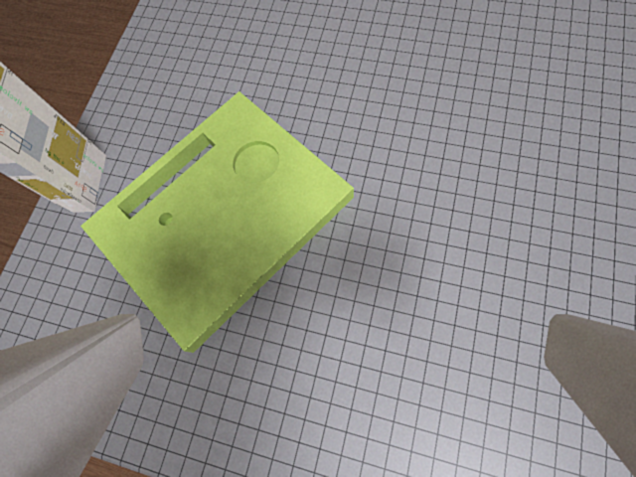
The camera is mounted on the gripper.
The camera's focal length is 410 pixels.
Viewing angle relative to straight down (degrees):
20
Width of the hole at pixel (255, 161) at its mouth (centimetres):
3.6
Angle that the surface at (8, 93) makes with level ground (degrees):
90
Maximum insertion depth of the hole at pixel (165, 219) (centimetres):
1.0
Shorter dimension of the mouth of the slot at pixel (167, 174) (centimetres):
1.7
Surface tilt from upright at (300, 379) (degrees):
90
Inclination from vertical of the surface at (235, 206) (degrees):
90
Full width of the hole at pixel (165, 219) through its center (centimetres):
1.1
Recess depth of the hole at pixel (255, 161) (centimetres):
0.5
